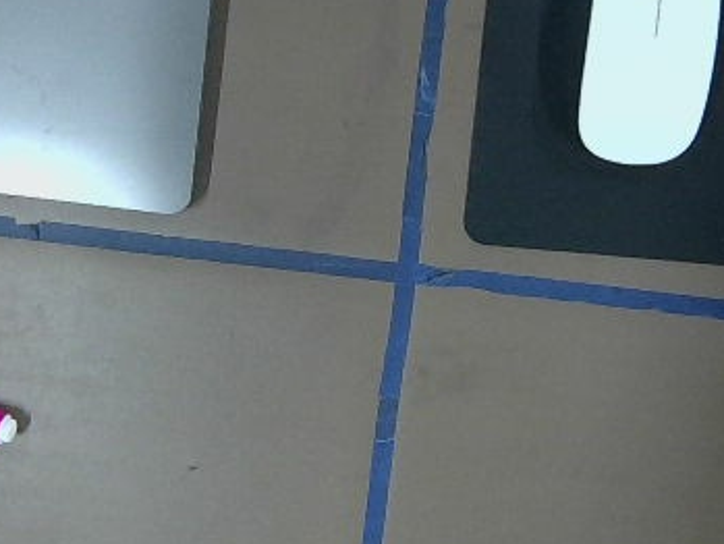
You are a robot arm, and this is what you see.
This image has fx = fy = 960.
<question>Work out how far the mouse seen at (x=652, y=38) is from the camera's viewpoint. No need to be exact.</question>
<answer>43 cm</answer>
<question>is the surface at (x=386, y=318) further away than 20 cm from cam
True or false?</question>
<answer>true</answer>
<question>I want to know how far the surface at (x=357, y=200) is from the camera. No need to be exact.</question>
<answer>46 cm</answer>
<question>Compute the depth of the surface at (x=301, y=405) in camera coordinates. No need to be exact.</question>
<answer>48 cm</answer>
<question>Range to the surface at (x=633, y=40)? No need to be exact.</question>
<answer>43 cm</answer>
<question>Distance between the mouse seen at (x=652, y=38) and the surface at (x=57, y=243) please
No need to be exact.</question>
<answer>29 cm</answer>
